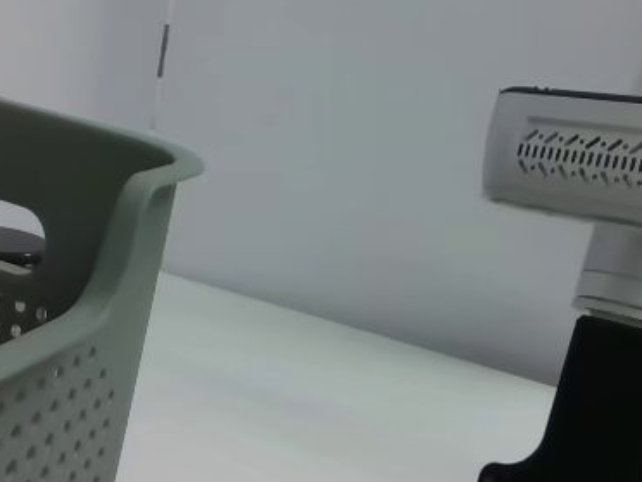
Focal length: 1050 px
Depth comparison between point column 560, row 6 and point column 95, row 164: which is farther?
A: point column 95, row 164
B: point column 560, row 6
B
Estimate depth: point column 453, row 361.
A: 155 cm
B: 82 cm
C: 43 cm
B
Nearer to camera: point column 12, row 175, or point column 546, row 398?
A: point column 546, row 398
B: point column 12, row 175
B
depth from camera for point column 594, row 44
A: 43 cm
B: 79 cm
C: 145 cm
D: 268 cm
B
Need depth of point column 266, row 73 from the camera.
A: 133 cm
B: 53 cm
C: 84 cm
C
